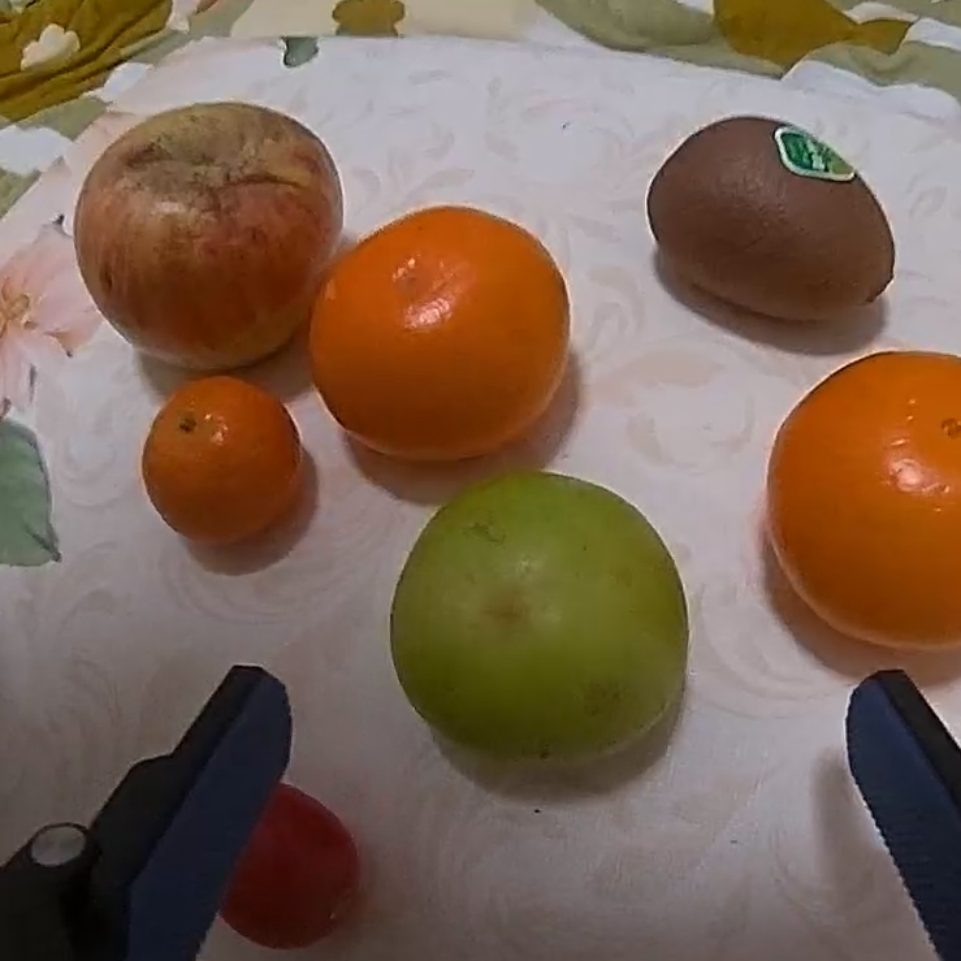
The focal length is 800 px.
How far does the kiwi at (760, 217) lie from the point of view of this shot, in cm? Approximately 17.4 centimeters.
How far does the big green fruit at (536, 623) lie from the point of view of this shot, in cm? Approximately 11.7 centimeters.
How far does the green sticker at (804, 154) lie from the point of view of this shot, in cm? Approximately 17.5 centimeters.
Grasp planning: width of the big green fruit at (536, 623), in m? Approximately 0.048 meters.
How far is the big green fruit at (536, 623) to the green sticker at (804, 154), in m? Approximately 0.130 meters.
